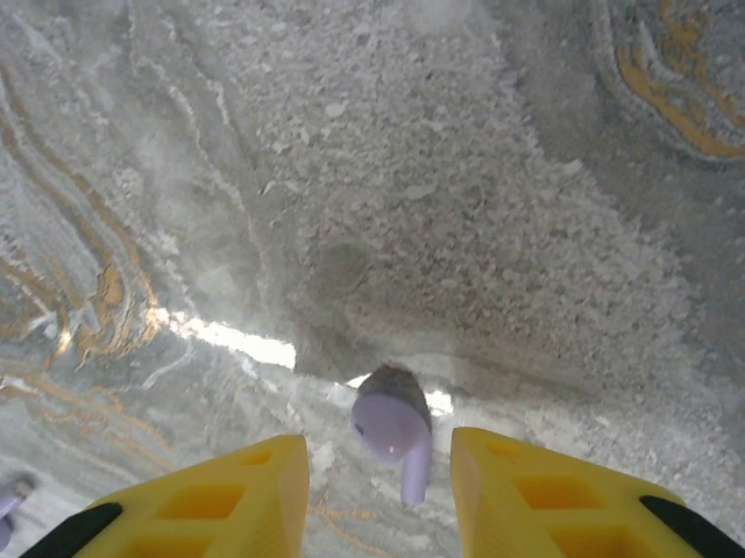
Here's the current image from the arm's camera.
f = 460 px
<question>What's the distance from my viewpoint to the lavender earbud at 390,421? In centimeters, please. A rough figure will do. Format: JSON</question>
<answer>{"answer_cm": 10}</answer>
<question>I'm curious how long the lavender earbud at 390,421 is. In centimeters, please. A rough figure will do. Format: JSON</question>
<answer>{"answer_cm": 3}</answer>
